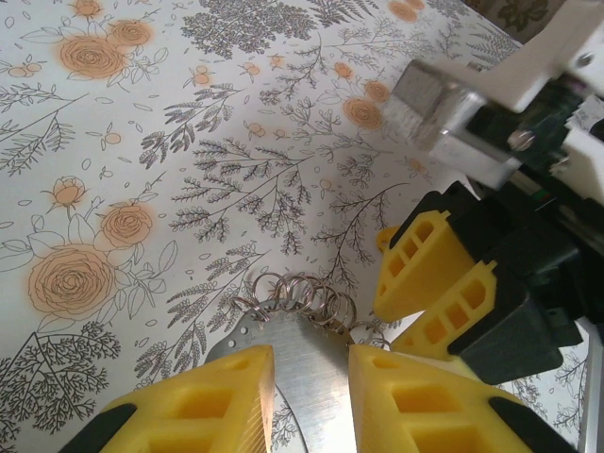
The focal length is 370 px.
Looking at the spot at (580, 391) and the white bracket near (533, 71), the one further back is the spot at (580, 391).
